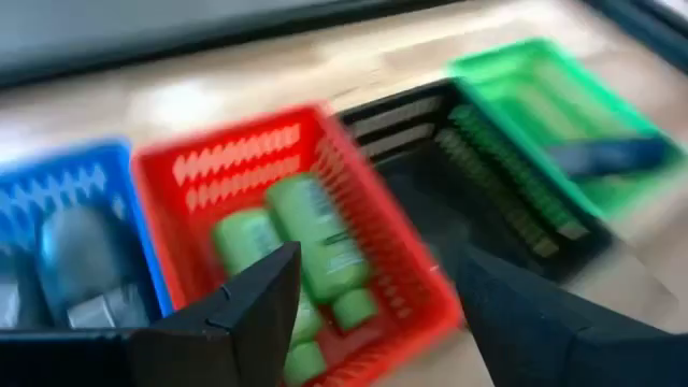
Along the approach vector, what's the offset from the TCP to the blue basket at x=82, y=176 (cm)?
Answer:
10.6
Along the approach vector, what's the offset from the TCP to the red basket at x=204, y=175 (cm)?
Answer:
11.9
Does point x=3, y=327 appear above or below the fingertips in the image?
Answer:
below
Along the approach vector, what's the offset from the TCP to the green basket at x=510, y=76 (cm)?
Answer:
27.8
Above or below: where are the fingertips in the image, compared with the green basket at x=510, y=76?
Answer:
below
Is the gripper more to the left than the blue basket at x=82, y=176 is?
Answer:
no
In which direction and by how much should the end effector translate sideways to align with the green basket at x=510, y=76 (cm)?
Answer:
15.6 to the right
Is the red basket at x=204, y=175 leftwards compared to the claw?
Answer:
yes
